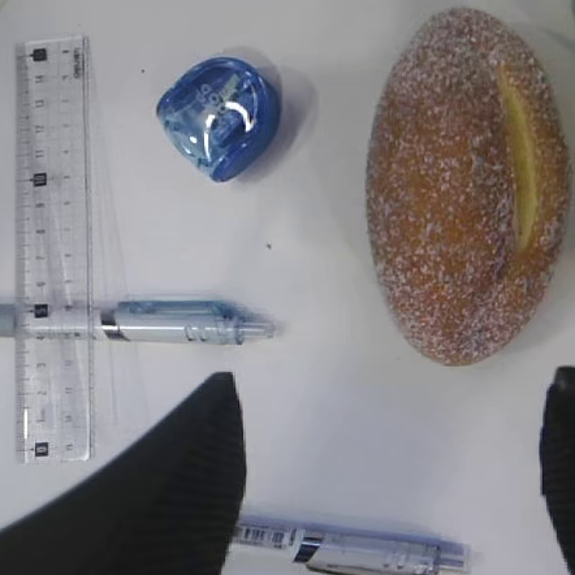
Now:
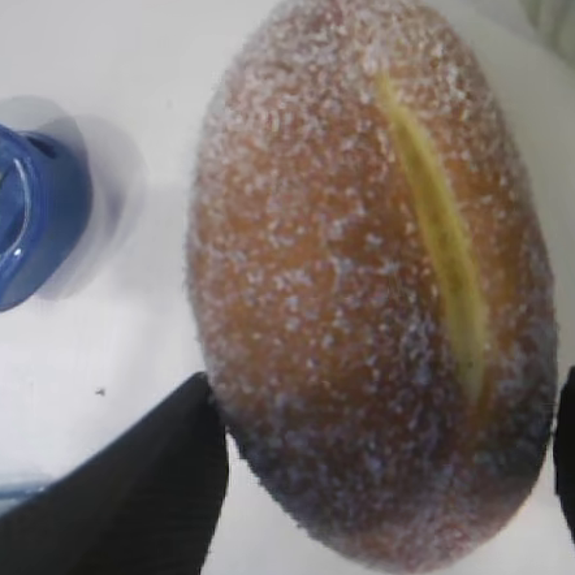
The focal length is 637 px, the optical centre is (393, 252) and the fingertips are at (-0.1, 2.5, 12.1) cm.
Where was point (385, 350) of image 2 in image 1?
[489, 208]
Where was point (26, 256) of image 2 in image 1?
[245, 148]
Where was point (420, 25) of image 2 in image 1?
[519, 45]
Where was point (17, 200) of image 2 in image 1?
[247, 111]
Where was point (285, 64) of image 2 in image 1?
[450, 51]
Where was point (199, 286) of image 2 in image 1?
[389, 161]
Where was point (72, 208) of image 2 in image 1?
[272, 124]
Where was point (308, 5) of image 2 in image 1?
[455, 21]
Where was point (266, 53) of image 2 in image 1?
[437, 43]
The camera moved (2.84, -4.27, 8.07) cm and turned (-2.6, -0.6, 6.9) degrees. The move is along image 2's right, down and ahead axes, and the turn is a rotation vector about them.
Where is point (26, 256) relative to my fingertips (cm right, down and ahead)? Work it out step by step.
Same point in image 1: (245, 148)
Lens distortion: small
With the camera's turn undone = (245, 148) rotated by (2.6, 0.6, -6.9) degrees = (238, 137)
Shift in x = 238 − 26 = 212 px
Pixels from centre = 238 − 393 = -155 px
Depth = (focal length × move right − pixels from centre × move ahead) / shift = (637 × 2.84 − (-155) × 8.07) / 212 = (1809.08 − (-1250.85)) / 212 = 3059.93 / 212 = 14.4 cm
Right of the camera = (x − centre x) × depth / focal length = (26 − 393) × 14.4 / 637 = -8.3 cm
Down from the camera = (y − centre y) × depth / focal length = (256 − 252) × 14.4 / 637 = 0.1 cm
Offset = (right, down, depth) − fingertips = (-8.3, 0.1, 14.4) − (-0.1, 2.5, 12.1) = (-8.2, -2.4, 2.3) cm
If I closed now, would that point be between the fingertips? no
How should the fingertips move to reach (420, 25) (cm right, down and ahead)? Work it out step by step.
Same point in image 1: (519, 45)
Lens distortion: small
With the camera's turn undone = (519, 45) rotated by (2.6, 0.6, -6.9) degrees = (500, -2)
Shift in x = 500 − 420 = 80 px
Pixels from centre = 500 − 393 = 107 px
Depth = (focal length × move right − pixels from centre × move ahead) / shift = (637 × 2.84 − 107 × 8.07) / 80 = (1809.08 − 863.49) / 80 = 945.59 / 80 = 11.8 cm
Right of the camera = (x − centre x) × depth / focal length = (420 − 393) × 11.8 / 637 = 0.5 cm
Down from the camera = (y − centre y) × depth / focal length = (25 − 252) × 11.8 / 637 = -4.2 cm
Offset = (right, down, depth) − fingertips = (0.5, -4.2, 11.8) − (-0.1, 2.5, 12.1) = (0.6, -6.7, -0.3) cm
If I closed now, would that point be between the fingertips? no
